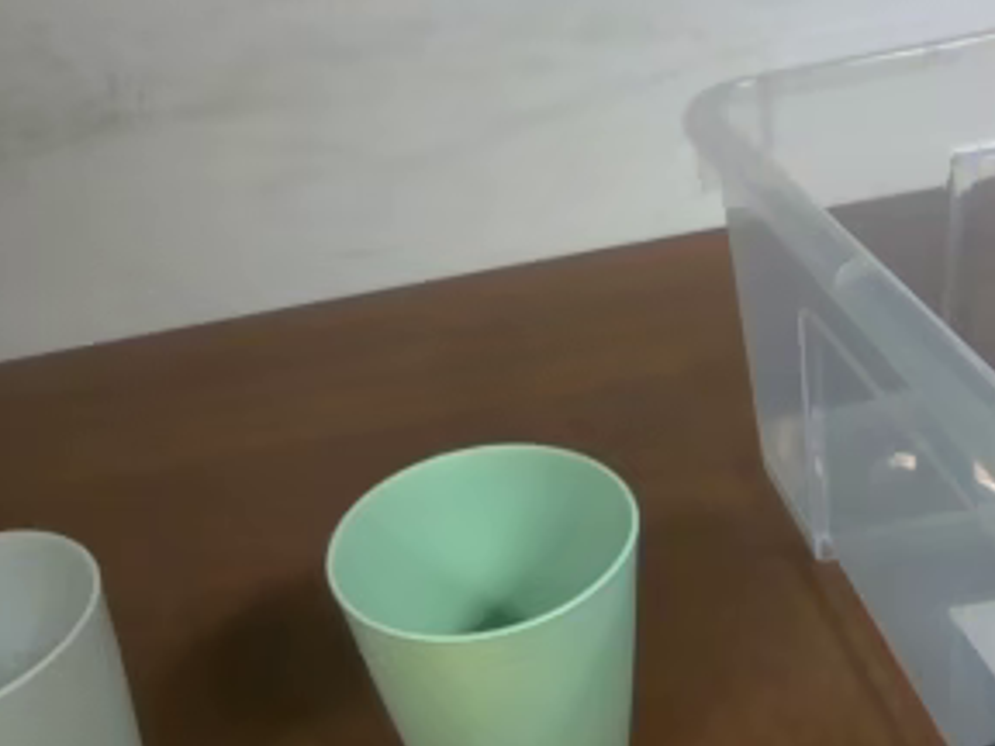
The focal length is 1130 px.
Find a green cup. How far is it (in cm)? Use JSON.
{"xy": [481, 554], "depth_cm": 32.4}
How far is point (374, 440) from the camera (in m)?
0.493
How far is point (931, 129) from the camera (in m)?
0.385
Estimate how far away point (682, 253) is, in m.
0.599
